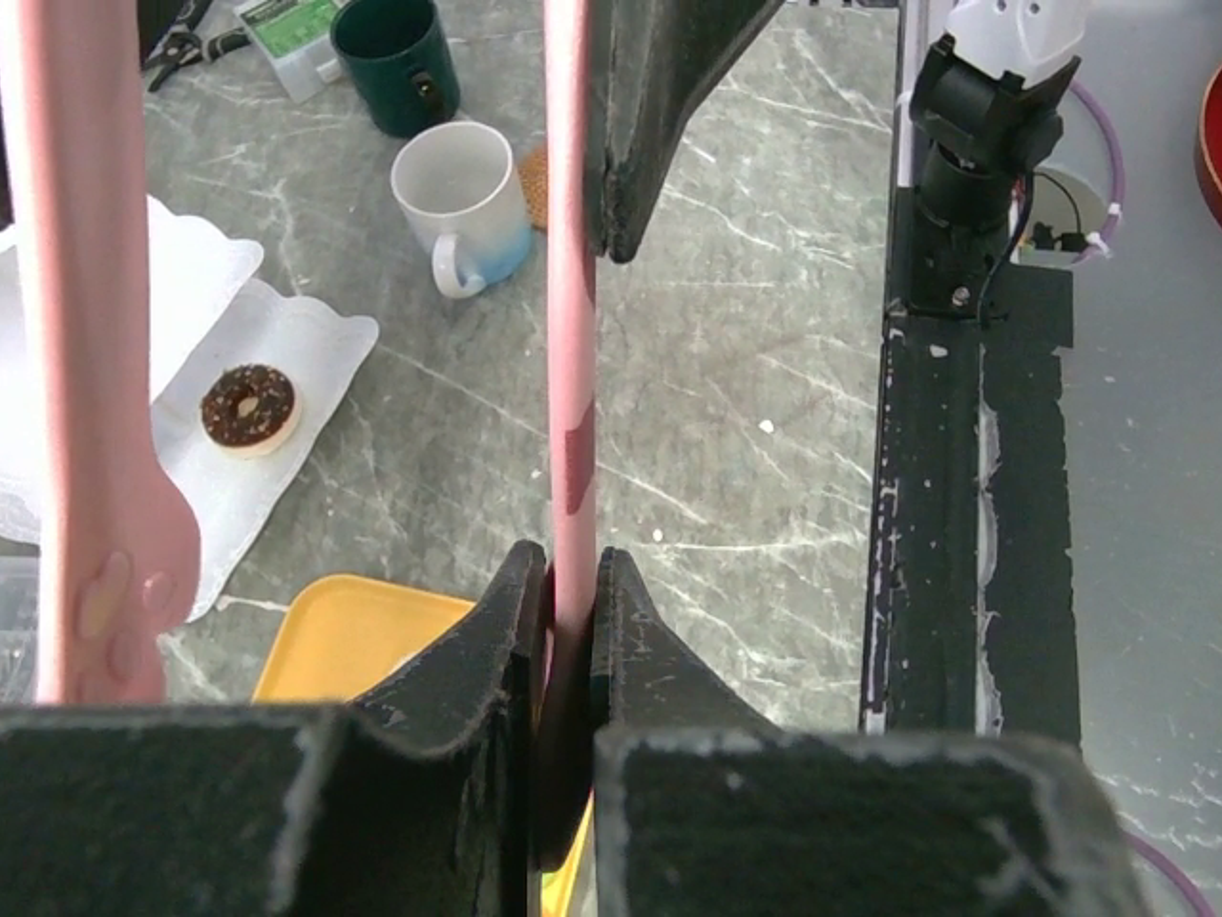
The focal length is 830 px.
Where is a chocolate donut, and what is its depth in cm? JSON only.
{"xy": [251, 402], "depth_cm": 58.9}
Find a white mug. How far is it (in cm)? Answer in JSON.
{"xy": [453, 176], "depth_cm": 61.0}
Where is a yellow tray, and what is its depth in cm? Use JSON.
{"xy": [363, 621], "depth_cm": 53.3}
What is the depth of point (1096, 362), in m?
0.553
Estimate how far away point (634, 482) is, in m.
0.556
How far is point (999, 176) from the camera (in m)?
0.533
